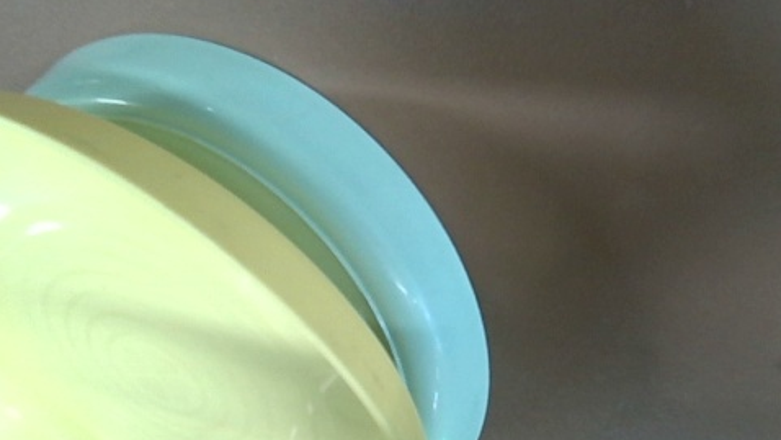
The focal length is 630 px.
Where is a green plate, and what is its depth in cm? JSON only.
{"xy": [357, 221], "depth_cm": 14.8}
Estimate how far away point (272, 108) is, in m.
0.150
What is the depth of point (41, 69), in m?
0.183
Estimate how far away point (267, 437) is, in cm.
18.3
